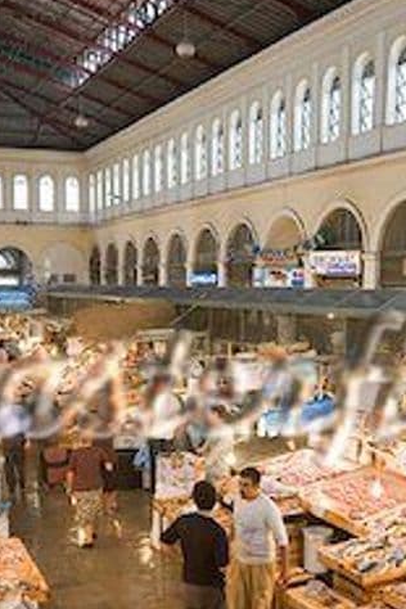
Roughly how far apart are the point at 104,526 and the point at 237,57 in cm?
1830

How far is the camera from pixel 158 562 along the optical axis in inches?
437

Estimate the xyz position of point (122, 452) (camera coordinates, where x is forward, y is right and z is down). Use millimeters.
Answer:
(15456, -1468, 2725)

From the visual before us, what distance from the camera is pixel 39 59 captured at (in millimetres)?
39193

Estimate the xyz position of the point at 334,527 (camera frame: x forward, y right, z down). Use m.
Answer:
(9.84, 1.55, 2.62)

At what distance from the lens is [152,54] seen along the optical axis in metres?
30.3

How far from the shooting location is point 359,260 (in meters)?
20.7

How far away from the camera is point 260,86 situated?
26.3m

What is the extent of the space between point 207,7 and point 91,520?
54.7 ft

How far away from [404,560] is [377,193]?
1322 cm

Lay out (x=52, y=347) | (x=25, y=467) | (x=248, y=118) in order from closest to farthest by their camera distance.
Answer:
(x=25, y=467) → (x=52, y=347) → (x=248, y=118)

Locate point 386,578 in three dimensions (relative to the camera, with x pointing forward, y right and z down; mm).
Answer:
(8083, 1783, 2663)

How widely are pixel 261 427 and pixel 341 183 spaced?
10.6m

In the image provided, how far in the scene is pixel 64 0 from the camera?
103 feet

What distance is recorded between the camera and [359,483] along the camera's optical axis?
34.0 ft

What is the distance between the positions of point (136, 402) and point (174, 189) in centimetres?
1929

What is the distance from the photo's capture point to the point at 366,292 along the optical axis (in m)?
8.20

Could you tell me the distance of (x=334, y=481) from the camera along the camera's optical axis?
10529 millimetres

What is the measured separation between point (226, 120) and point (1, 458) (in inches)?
681

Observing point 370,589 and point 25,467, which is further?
point 25,467

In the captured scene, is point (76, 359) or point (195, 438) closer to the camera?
point (195, 438)

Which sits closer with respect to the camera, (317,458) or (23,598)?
(23,598)

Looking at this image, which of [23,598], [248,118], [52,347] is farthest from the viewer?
[248,118]
